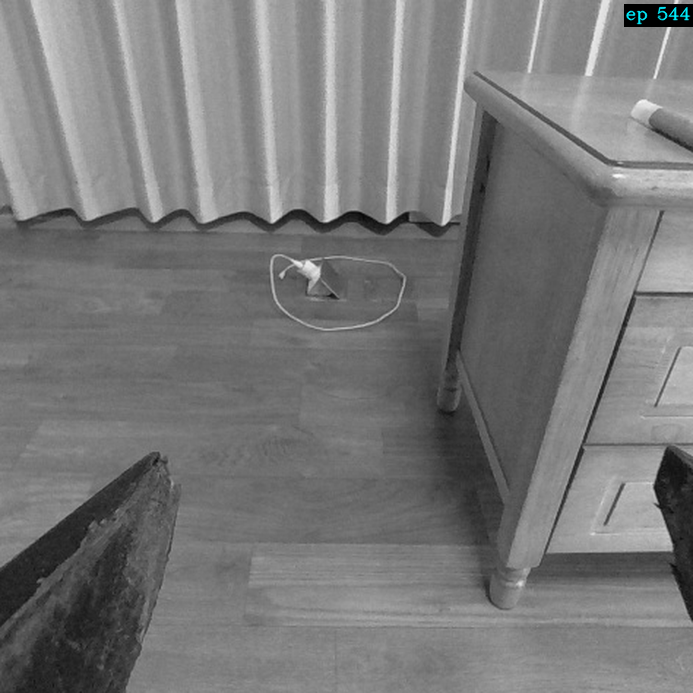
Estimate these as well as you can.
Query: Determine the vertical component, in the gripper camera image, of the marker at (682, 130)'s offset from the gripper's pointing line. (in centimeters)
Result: 0.2 cm up in the tool frame.
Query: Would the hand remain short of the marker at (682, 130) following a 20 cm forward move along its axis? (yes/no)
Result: yes
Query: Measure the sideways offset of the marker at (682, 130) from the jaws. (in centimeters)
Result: Something like 22.5 cm right.
